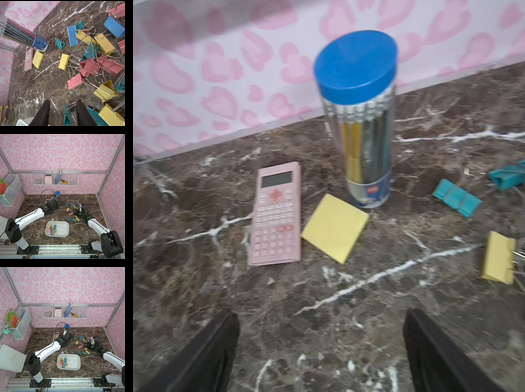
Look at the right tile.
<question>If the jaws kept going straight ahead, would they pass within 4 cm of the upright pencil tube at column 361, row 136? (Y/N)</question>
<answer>N</answer>
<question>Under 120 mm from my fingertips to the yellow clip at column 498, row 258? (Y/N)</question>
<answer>N</answer>
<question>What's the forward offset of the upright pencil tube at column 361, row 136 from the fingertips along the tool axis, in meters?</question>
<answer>0.142 m</answer>
